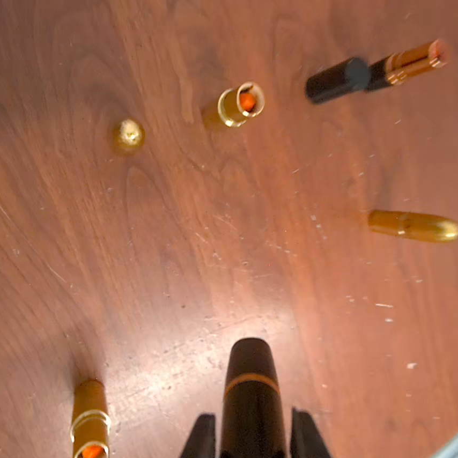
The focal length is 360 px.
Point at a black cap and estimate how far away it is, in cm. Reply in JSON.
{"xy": [345, 79], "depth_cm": 23.4}
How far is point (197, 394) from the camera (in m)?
0.257
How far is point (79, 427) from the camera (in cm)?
18.8
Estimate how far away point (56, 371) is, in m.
0.218
